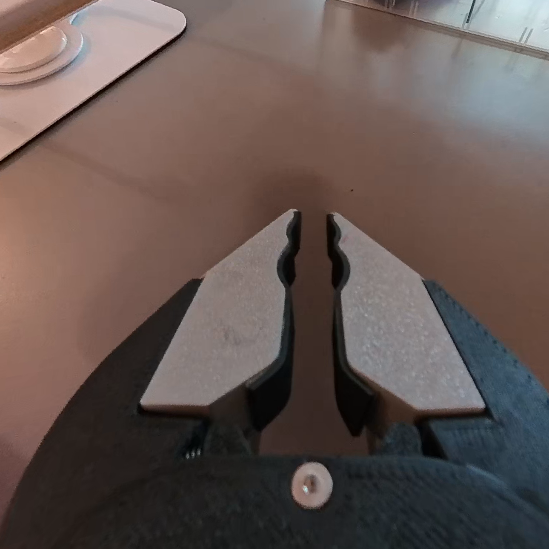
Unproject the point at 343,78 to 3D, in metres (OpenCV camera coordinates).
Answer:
(0.054, -0.153, 0.250)

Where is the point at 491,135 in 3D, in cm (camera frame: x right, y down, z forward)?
(14.7, -9.4, 20.8)

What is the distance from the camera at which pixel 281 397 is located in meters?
0.079

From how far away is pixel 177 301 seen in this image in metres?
0.092

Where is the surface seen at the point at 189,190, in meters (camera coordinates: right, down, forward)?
(-0.052, -0.054, 0.221)

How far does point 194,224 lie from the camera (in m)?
0.209

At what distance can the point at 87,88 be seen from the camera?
27.2 cm

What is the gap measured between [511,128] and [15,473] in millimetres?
327

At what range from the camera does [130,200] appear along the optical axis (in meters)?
0.223

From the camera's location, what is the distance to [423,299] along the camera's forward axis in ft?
0.280

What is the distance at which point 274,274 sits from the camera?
0.321 feet

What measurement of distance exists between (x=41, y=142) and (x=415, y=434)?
0.971 feet

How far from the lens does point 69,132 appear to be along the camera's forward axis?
257 millimetres

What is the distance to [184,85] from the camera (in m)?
0.266
